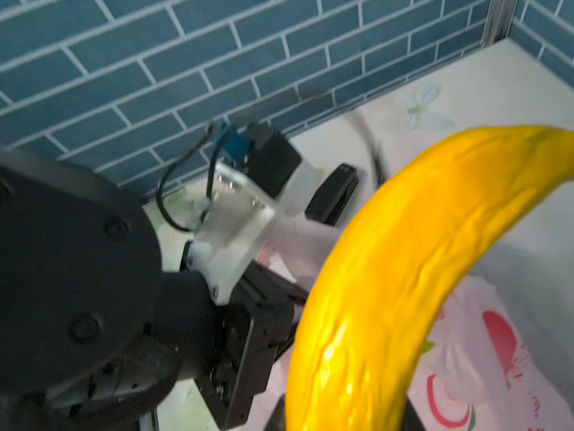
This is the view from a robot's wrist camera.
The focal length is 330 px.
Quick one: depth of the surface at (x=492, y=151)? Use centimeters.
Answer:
Roughly 6.5 cm
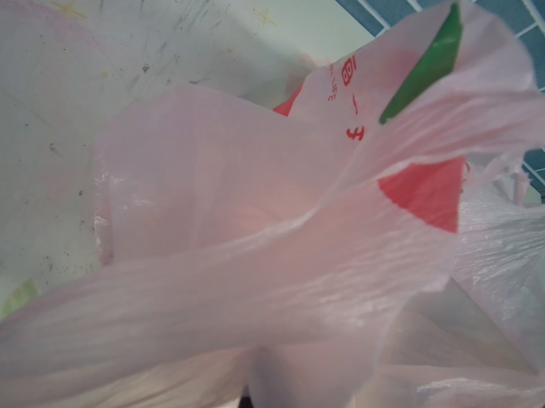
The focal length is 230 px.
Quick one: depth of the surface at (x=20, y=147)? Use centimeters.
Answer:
Roughly 16.1 cm
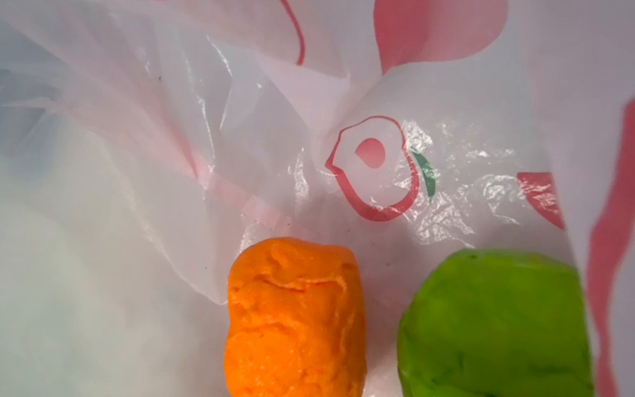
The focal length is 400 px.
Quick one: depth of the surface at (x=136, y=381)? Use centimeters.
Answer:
Roughly 22.2 cm
